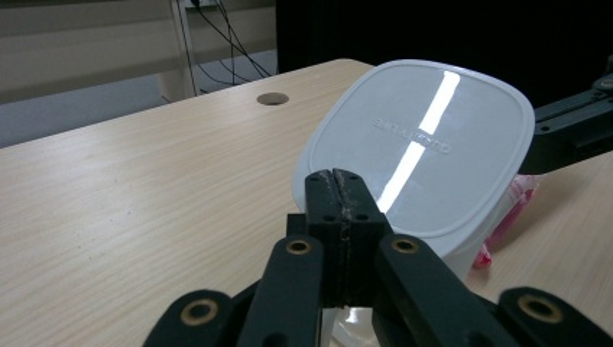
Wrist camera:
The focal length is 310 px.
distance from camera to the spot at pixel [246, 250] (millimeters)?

239 mm

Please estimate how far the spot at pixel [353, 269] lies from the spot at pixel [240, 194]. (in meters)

0.223 m

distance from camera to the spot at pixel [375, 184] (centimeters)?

13.0 cm

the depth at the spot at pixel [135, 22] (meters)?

1.218 m

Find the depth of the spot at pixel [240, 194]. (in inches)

11.5 in

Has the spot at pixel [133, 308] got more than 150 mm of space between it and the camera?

yes

